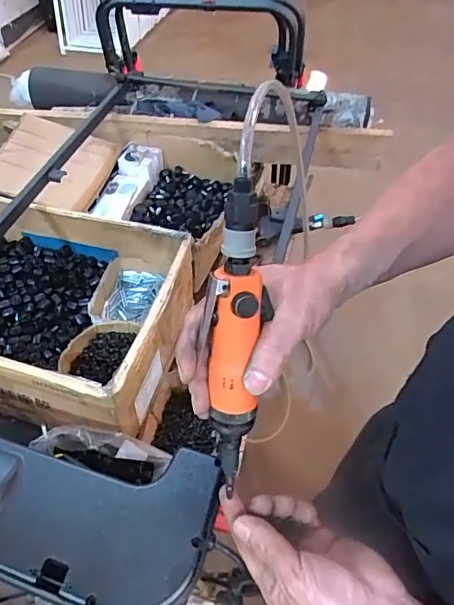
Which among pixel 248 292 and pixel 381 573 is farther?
pixel 381 573

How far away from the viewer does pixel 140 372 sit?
701 millimetres

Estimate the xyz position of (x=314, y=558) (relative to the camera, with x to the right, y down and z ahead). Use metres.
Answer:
(0.067, 0.203, 0.418)

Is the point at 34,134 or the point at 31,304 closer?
the point at 31,304

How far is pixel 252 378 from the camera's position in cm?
37.9

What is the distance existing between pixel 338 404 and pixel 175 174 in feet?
3.06

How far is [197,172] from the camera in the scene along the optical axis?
3.785 ft

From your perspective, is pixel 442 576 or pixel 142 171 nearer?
pixel 442 576

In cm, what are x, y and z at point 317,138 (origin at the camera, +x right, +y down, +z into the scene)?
(19.7, -36.8, 107.8)

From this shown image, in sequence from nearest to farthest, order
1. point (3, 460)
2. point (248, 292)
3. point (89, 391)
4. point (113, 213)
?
point (248, 292) < point (3, 460) < point (89, 391) < point (113, 213)

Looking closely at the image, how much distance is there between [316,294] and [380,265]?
3.64 inches

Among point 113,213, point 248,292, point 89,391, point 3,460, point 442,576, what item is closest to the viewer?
point 248,292

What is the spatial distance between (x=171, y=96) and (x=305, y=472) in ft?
3.81

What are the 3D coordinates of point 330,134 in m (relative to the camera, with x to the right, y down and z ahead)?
(0.227, -0.380, 1.088)

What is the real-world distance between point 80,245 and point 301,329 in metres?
0.68

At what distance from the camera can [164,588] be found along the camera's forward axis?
46.3 cm

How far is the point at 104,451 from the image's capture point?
71.5cm

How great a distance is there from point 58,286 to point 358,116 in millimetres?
780

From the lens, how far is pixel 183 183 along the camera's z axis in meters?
1.16

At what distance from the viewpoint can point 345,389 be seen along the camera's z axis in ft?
5.45

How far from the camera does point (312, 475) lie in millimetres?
1566

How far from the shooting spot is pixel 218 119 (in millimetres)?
1103

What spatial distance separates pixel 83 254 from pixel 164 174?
1.058 feet
